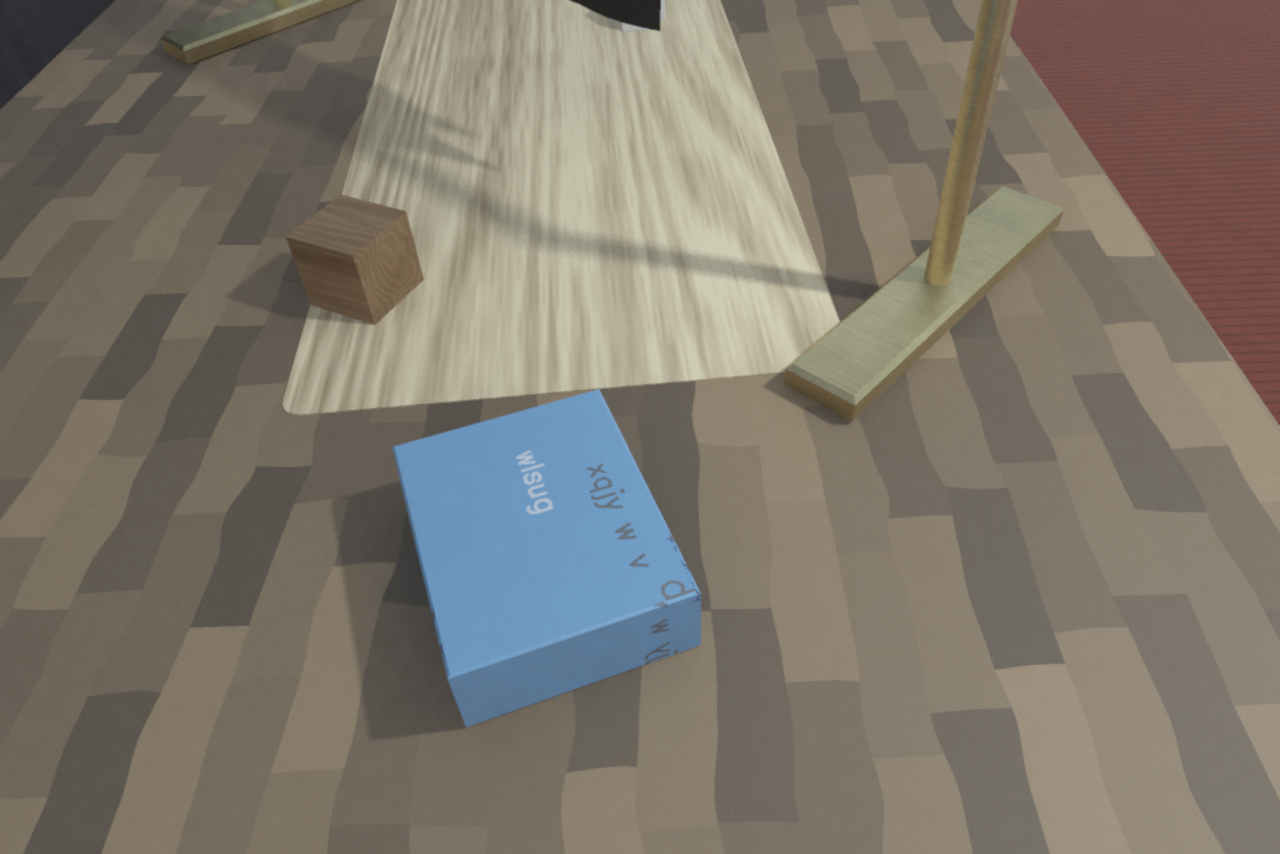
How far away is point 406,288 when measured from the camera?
391 millimetres

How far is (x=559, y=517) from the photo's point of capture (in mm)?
267

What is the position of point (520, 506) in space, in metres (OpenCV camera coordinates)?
(-0.035, 0.023, 0.271)

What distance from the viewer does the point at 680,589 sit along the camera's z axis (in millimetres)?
248

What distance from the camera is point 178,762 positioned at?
0.249 meters

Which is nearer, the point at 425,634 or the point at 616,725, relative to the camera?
the point at 616,725

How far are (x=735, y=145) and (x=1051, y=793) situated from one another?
340mm

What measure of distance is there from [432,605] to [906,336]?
198 mm

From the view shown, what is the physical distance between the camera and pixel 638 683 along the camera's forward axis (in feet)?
0.850

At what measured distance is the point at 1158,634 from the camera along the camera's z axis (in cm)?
26.2

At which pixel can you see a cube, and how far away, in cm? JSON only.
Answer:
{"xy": [356, 258], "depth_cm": 35.7}

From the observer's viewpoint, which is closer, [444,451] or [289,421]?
[444,451]

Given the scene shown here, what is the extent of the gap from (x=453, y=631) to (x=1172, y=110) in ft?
7.013

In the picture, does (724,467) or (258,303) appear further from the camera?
(258,303)

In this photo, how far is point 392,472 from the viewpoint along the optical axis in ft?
1.052

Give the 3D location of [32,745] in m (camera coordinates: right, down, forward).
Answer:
(-0.168, 0.088, 0.254)

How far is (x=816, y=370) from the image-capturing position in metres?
0.330

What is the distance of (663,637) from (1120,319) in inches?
9.15
